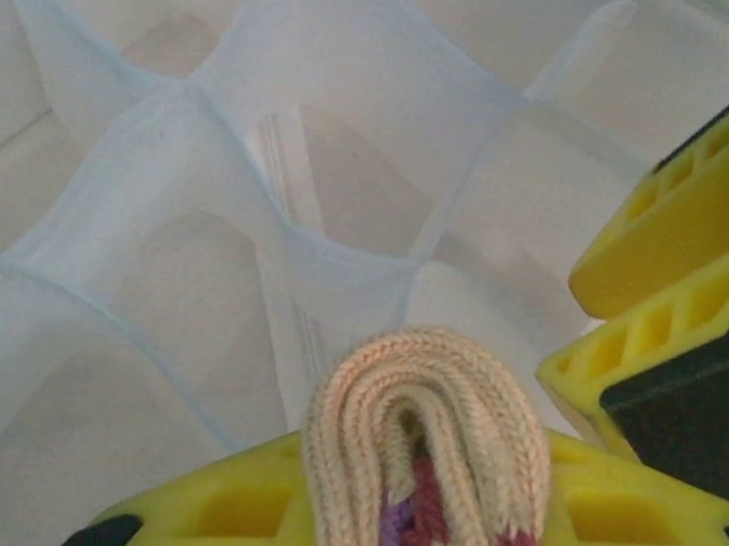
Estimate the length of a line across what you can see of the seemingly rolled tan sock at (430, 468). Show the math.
Actual size ≈ 2.6 cm
Edges: (305, 468), (550, 468)
Size in pixels = 550 - 305 = 245 px
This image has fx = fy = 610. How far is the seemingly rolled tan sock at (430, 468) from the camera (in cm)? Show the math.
Depth = focal length · actual size / size in pixels = 610 · 2.6 / 245 = 6.5 cm
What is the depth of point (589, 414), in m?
0.101
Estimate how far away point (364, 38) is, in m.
0.191
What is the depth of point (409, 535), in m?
0.060
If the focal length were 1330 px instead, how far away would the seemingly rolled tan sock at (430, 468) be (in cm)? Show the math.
Depth = focal length · actual size / size in pixels = 1330 · 2.6 / 245 = 14.1 cm
